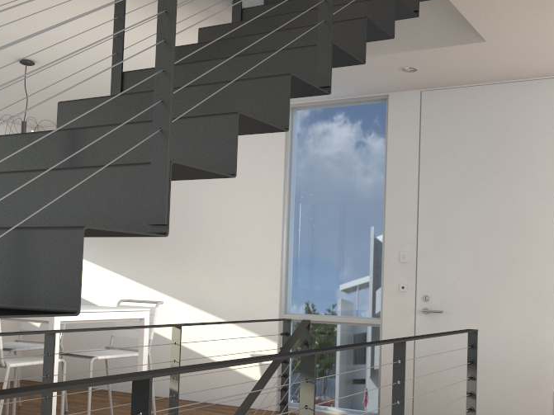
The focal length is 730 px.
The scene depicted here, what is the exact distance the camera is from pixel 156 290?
18.9 ft

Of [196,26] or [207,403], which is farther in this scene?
[207,403]

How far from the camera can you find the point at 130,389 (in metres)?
5.81

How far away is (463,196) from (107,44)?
2.29m

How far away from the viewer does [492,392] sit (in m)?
4.31

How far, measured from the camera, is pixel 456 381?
444cm

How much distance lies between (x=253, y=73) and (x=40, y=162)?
732 millimetres

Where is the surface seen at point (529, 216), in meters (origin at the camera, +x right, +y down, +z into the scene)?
(1.52, 0.05, 4.31)

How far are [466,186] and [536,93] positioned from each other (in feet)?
2.28

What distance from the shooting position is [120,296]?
597 cm

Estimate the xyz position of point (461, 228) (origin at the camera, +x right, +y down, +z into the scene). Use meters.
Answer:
(1.16, 0.13, 4.53)

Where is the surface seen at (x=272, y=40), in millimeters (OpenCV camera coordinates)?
(-13, -614, 2741)

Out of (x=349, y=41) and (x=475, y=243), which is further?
(x=475, y=243)

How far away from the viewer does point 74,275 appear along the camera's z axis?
1.42 metres

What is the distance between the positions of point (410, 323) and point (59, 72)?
276cm

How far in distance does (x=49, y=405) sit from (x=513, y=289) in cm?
283

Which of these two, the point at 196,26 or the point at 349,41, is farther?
the point at 196,26

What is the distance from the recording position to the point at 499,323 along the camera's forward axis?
434cm

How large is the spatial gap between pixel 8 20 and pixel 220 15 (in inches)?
43.9

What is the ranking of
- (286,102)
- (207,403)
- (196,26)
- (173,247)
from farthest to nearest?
1. (173,247)
2. (207,403)
3. (196,26)
4. (286,102)

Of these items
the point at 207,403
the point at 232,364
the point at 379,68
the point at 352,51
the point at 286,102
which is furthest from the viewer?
the point at 207,403

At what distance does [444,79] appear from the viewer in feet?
14.9

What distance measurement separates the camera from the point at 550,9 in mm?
3338
